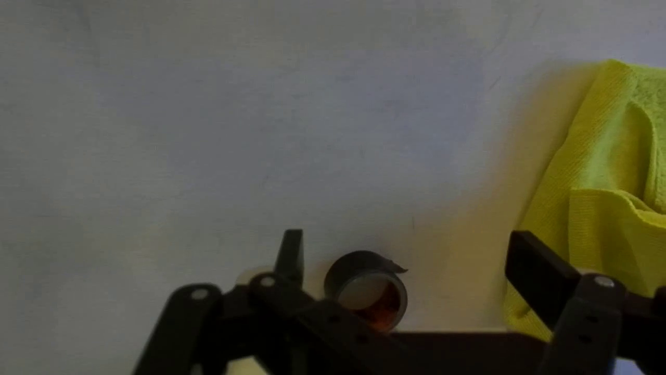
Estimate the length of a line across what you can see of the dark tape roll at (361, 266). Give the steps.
Actual size ≈ 5.9 cm
Opposite edges: (334, 262), (405, 308)
Apparent size = sqrt((405 - 334)^2 + (308 - 262)^2) = 85 px
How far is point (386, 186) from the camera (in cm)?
24.1
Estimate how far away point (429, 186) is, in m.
0.248
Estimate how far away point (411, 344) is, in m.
0.086
